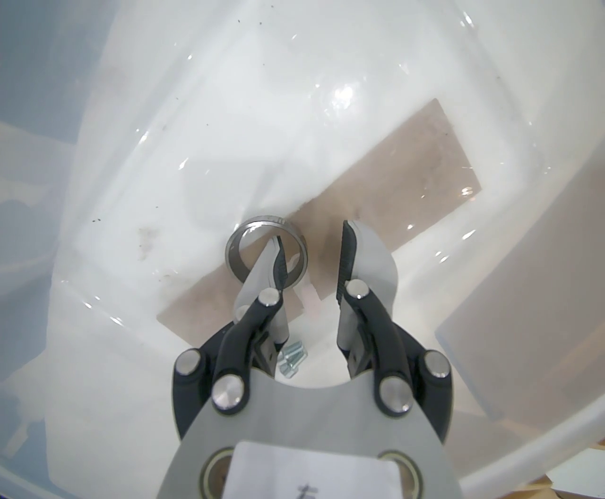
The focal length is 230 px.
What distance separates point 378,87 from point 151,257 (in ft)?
0.515

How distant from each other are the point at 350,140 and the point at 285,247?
0.069 meters

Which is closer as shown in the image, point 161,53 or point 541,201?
point 161,53

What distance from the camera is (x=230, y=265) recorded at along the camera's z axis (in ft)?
0.441

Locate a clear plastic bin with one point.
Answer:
(543, 95)

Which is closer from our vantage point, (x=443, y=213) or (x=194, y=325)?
(x=443, y=213)

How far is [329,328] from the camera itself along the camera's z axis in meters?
0.163

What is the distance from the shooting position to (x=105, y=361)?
0.168m

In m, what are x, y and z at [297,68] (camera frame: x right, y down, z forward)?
(-0.005, -0.078, 0.101)

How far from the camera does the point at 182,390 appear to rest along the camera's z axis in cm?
6.3

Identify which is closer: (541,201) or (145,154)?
(145,154)

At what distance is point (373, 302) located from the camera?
0.083 m

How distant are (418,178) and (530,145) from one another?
6.5cm

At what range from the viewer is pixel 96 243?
128 millimetres

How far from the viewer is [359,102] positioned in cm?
10.8

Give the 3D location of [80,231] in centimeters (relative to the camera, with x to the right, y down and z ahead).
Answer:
(-13.5, -0.5, 12.4)

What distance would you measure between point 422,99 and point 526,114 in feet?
0.193

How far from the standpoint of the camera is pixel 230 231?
0.428ft
